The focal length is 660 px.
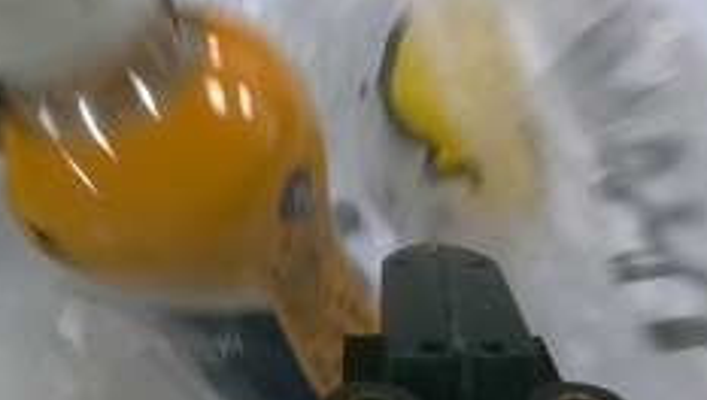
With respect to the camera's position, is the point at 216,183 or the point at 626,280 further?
the point at 626,280

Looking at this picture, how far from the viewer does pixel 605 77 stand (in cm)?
27.9

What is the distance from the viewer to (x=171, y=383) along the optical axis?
230mm

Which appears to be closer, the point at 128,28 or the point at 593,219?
the point at 128,28

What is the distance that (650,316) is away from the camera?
0.213 metres

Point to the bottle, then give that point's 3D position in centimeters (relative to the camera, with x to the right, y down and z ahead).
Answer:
[174,183], at (-2.9, -0.2, 10.8)

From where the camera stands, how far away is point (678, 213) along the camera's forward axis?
234mm

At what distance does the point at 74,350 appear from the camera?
248 mm

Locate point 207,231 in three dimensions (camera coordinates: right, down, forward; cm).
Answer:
(-2.4, 0.6, 11.2)

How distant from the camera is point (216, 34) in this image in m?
0.118

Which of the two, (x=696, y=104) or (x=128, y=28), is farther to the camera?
(x=696, y=104)

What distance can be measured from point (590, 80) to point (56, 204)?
23.2 centimetres

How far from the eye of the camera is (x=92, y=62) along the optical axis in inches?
3.91

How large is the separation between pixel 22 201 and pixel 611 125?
22.1 cm

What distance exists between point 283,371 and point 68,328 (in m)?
0.135

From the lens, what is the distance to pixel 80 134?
105 mm

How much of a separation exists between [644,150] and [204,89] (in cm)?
19.7

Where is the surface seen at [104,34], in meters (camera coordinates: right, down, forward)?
(-0.035, -0.023, 0.098)
